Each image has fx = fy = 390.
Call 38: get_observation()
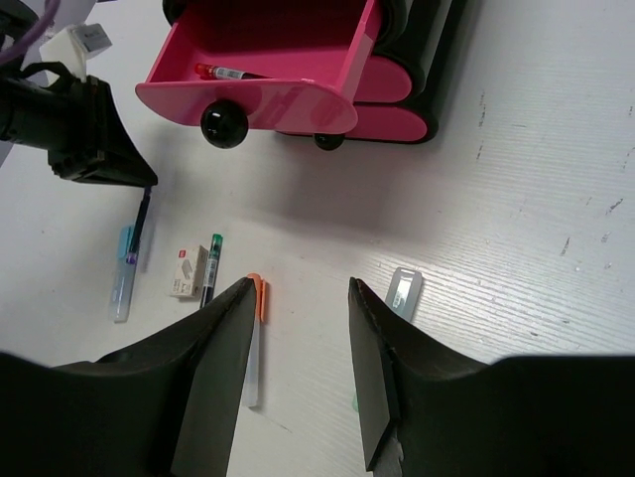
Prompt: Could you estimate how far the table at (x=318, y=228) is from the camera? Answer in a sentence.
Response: Measured from the camera, the table at (x=318, y=228) is 377 millimeters away.

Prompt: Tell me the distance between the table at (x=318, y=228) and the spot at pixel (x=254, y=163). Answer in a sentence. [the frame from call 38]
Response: Measured in 3D, the distance from the table at (x=318, y=228) to the spot at pixel (x=254, y=163) is 125 millimeters.

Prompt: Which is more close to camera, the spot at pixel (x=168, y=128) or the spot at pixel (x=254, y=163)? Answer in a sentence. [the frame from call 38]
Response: Of the two, the spot at pixel (x=168, y=128) and the spot at pixel (x=254, y=163), the one nearest the camera is the spot at pixel (x=254, y=163).

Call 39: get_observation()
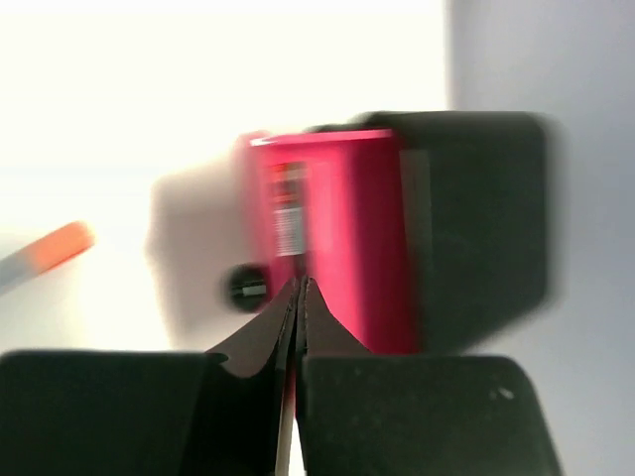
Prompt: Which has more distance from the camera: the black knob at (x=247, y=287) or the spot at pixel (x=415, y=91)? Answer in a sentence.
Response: Comparing how far the spot at pixel (x=415, y=91) and the black knob at (x=247, y=287) are from the camera, the farther is the spot at pixel (x=415, y=91).

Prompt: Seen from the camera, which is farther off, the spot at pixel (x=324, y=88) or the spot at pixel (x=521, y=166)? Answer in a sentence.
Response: Comparing the spot at pixel (x=521, y=166) and the spot at pixel (x=324, y=88), the more distant object is the spot at pixel (x=324, y=88).

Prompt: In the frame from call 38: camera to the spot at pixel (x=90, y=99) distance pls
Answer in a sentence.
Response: Seen from the camera, the spot at pixel (x=90, y=99) lies at a depth of 384 millimeters.

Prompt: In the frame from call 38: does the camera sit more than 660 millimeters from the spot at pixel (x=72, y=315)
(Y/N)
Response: N.

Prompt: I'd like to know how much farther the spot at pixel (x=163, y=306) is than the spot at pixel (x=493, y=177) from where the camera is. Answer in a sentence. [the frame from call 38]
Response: Subtracting the depth of the spot at pixel (x=493, y=177) from that of the spot at pixel (x=163, y=306) gives 109 millimeters.

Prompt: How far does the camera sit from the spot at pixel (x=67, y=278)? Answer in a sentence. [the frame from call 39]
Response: The distance from the camera to the spot at pixel (x=67, y=278) comes out to 291 millimeters.

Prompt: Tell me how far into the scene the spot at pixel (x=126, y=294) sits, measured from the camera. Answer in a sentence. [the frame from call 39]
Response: The photo places the spot at pixel (x=126, y=294) at a depth of 316 millimeters.

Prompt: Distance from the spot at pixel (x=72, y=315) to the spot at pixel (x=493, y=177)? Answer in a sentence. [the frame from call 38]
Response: As the crow flies, the spot at pixel (x=493, y=177) to the spot at pixel (x=72, y=315) is 511 millimeters.

